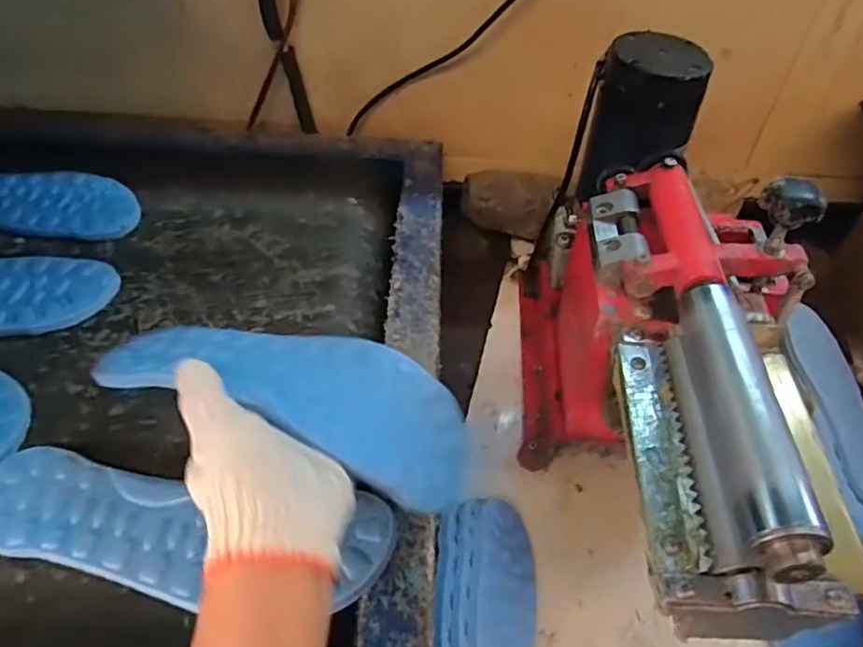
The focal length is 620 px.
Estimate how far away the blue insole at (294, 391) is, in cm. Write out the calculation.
Opposite edges: (106, 353), (462, 498)
Real size ≈ 24.7 cm
Size in pixels = sqrt((462 - 106)^2 + (498 - 353)^2) = 384 px
Depth = focal length * real size / size in pixels = 620 * 24.7 / 384 = 39.9 cm
